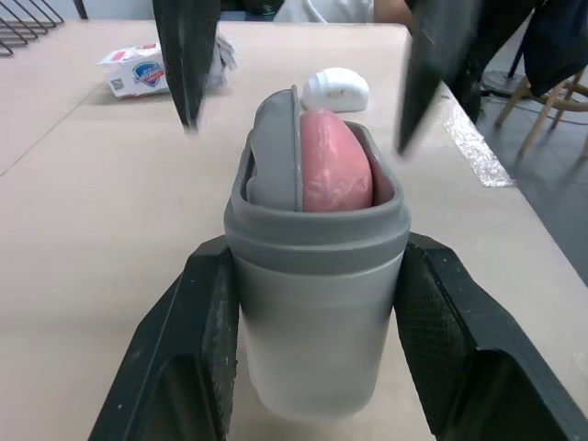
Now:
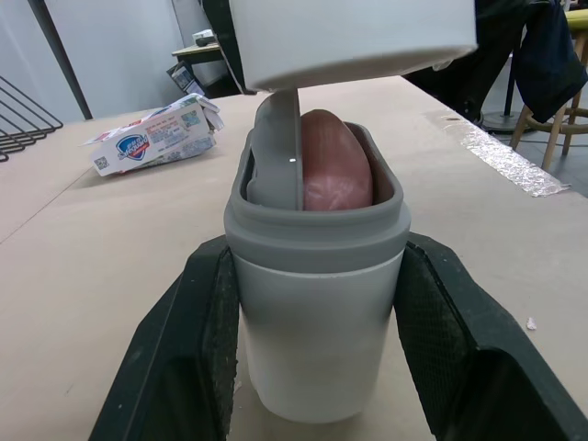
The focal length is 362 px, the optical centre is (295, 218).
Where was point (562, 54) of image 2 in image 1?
[575, 30]
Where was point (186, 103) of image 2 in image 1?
hidden
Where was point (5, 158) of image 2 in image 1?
[9, 53]
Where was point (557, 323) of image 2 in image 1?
hidden
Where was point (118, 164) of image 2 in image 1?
[133, 88]
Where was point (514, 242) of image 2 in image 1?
[456, 222]
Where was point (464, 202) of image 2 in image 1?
[430, 181]
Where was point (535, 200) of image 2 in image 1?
[487, 192]
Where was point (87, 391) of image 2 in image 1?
[130, 286]
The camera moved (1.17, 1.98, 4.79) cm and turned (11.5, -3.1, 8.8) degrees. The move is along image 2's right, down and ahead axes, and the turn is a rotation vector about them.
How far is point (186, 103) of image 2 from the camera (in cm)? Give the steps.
Match in image 1: hidden, so can't triangulate
Depth ≈ 33.9 cm
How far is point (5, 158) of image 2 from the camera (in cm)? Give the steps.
Match in image 1: (9, 53)
Lens distortion: small
Corrected for the turn = (9, 53) rotated by (-11.5, 3.1, -8.8) degrees = (39, 178)
Shift in x = 39 − 5 = 34 px
Pixels from centre = 39 − 295 = -256 px
Depth = (focal length × move right − pixels from centre × move ahead) / shift = (362 × 1.17 − (-256) × 4.79) / 34 = (423.54 − (-1226.24)) / 34 = 1649.78 / 34 = 48.5 cm
